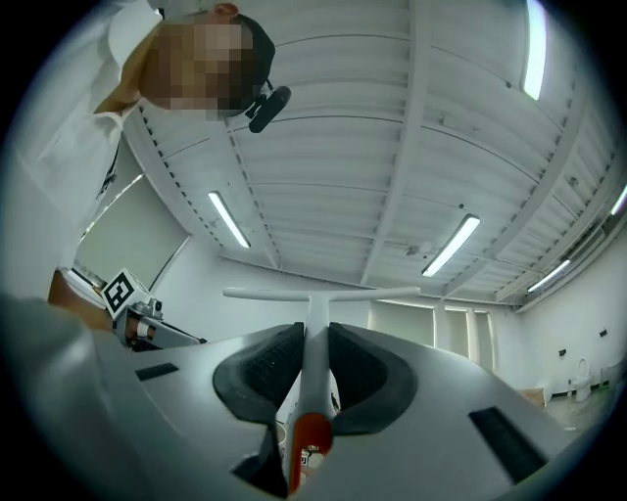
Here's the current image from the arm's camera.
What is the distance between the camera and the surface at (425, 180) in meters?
1.30
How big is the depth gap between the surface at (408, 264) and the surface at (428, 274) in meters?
0.53
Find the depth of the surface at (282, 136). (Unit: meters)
1.34
